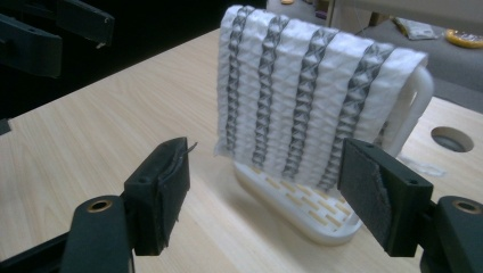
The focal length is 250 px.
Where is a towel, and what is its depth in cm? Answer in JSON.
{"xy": [312, 80], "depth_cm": 16.3}
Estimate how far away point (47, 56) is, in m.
0.128
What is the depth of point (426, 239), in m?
0.065
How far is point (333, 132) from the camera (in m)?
0.181
